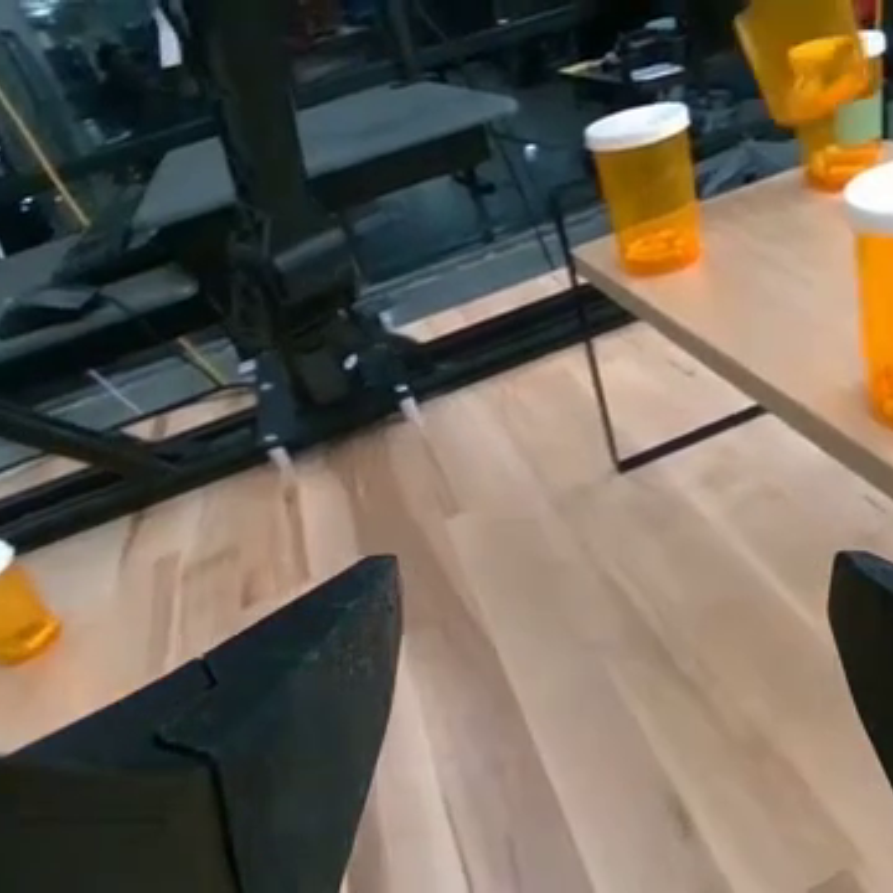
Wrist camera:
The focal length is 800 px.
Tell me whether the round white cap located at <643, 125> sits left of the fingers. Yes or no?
No.

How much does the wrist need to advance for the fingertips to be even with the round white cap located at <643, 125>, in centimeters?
About 27.6 cm.

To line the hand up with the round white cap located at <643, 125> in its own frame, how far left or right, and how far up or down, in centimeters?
2.8 cm to the right, then 6.4 cm up.

